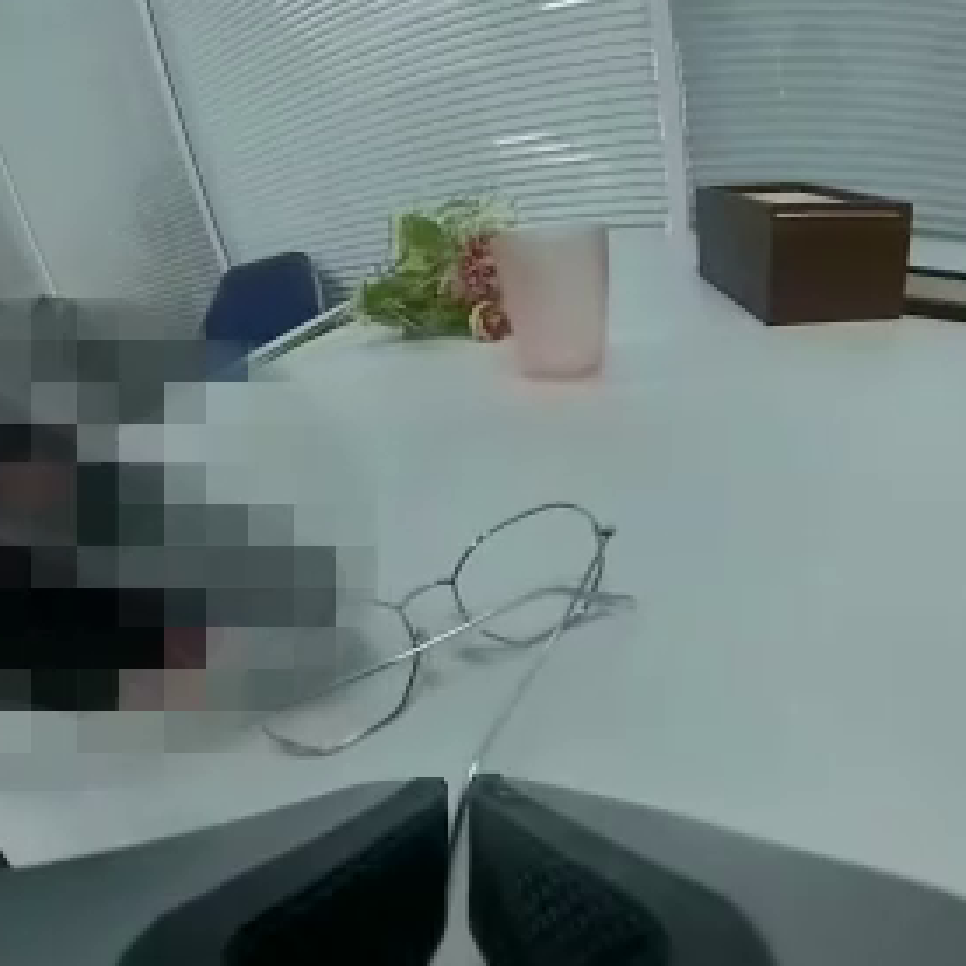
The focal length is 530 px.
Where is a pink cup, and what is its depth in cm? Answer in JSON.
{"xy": [551, 271], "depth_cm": 30.4}
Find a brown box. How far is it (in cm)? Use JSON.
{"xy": [799, 250], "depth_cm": 33.8}
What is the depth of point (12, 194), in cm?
150.0
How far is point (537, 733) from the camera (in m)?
0.15
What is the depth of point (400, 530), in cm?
25.2
